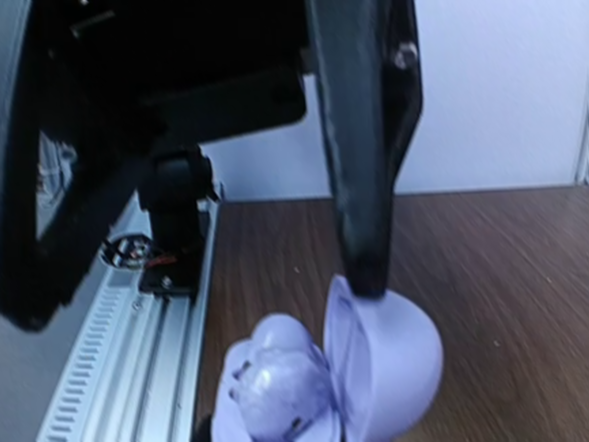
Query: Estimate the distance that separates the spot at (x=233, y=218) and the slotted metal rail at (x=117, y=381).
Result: 342 mm
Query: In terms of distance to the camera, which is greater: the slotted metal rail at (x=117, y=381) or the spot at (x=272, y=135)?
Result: The spot at (x=272, y=135)
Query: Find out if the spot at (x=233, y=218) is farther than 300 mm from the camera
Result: Yes
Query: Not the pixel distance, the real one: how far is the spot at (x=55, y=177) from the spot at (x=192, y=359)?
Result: 489 mm
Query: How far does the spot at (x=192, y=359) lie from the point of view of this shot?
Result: 411 mm
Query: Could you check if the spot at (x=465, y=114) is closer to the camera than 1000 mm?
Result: Yes
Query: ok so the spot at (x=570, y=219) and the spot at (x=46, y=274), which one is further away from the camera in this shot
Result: The spot at (x=570, y=219)
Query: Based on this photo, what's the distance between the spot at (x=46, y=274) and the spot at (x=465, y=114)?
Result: 787 mm
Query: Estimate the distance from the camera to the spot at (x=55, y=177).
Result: 722 mm
